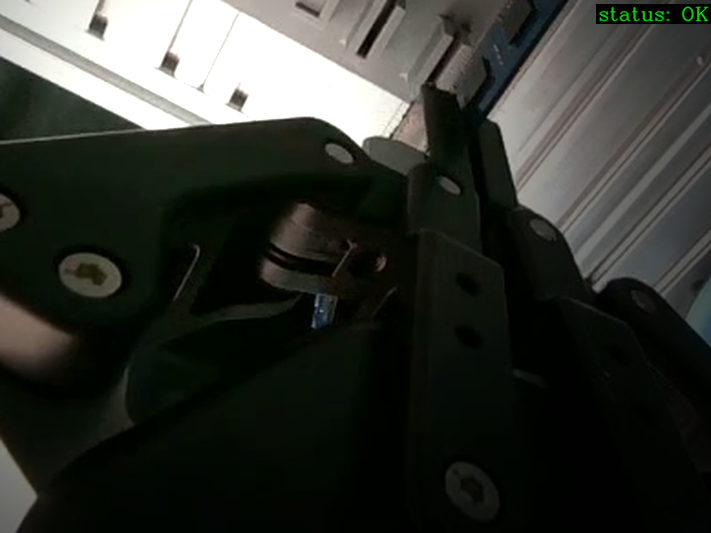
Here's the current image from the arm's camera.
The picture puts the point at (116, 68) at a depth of 38.1 cm.
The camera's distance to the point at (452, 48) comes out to 33.8 cm.
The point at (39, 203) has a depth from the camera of 8.3 cm.
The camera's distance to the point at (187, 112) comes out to 39.5 cm.
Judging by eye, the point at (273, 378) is 7.9 cm from the camera.
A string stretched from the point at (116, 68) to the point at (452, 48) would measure 17.8 cm.
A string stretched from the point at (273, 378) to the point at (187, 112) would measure 34.1 cm.
